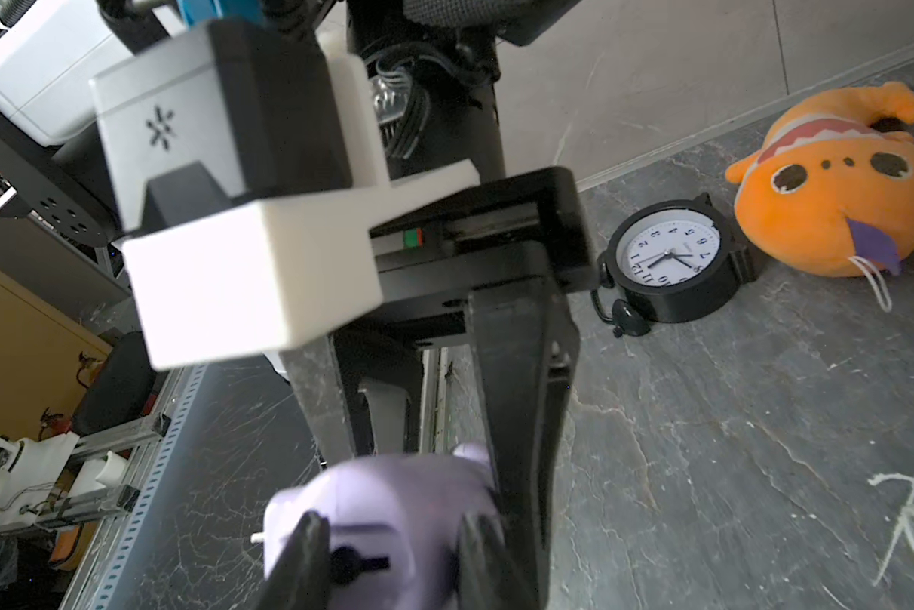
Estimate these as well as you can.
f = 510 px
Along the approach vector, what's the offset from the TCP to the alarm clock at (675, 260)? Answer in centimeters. 33.4 centimeters
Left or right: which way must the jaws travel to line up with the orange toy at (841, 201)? right
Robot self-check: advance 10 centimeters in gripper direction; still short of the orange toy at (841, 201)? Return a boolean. true
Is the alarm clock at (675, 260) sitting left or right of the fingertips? right
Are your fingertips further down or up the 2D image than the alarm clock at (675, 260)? down
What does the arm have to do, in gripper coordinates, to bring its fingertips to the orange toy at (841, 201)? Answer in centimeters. right by 29.6 centimeters, then down by 4.0 centimeters, then forward by 25.8 centimeters
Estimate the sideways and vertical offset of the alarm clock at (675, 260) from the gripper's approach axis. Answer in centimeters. right by 24.1 centimeters, then down by 12.4 centimeters
